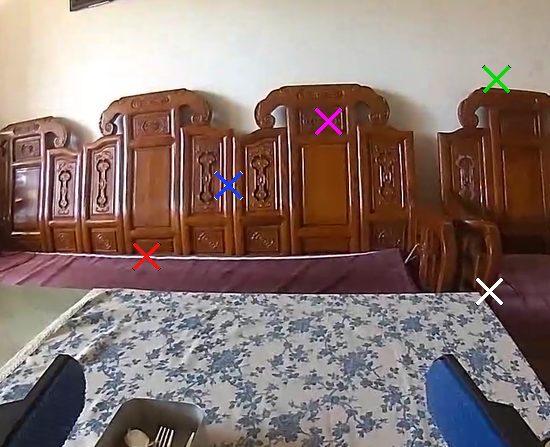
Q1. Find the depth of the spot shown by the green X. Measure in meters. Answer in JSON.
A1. {"answer_m": 1.50}

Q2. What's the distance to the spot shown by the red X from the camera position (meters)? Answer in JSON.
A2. {"answer_m": 1.67}

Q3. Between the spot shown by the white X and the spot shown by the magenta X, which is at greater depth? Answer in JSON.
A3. {"answer": "spot shown by the magenta X"}

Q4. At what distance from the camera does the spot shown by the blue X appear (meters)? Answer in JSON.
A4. {"answer_m": 1.68}

